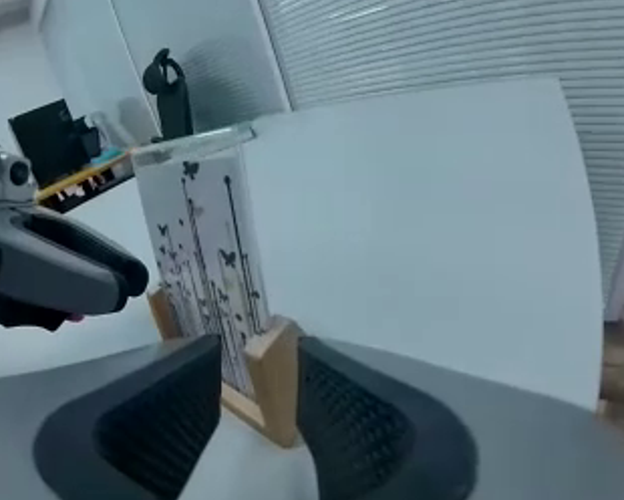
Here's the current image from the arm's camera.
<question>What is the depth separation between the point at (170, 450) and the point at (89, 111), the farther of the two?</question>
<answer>91 inches</answer>
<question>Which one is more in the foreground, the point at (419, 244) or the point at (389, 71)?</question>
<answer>the point at (419, 244)</answer>
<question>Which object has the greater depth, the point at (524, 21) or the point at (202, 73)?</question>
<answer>the point at (202, 73)</answer>
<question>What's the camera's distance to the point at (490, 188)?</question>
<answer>11 inches</answer>
